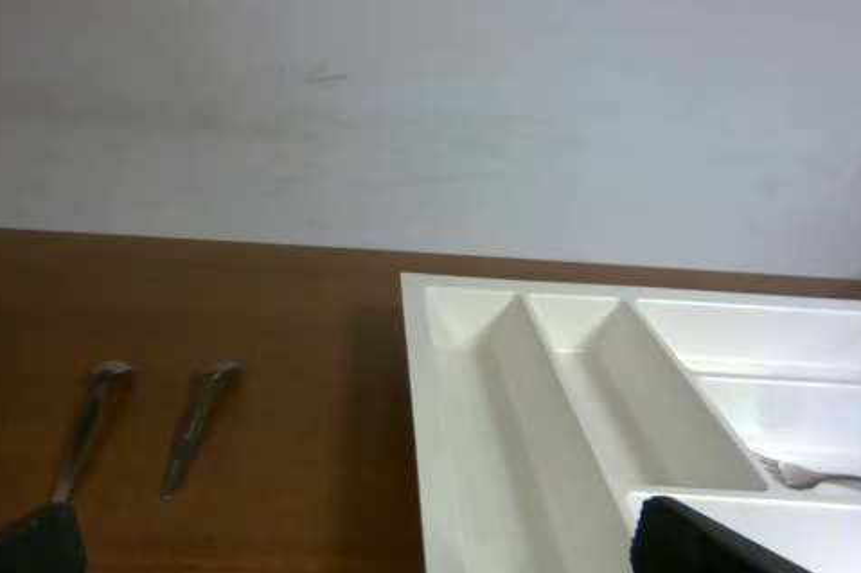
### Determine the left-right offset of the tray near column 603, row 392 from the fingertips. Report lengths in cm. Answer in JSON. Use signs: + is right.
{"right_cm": 17.7}

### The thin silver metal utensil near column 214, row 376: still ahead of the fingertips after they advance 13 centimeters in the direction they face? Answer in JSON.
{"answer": true}

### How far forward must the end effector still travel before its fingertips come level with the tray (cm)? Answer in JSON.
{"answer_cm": 29.5}

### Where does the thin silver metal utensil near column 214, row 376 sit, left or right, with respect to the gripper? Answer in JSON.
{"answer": "left"}

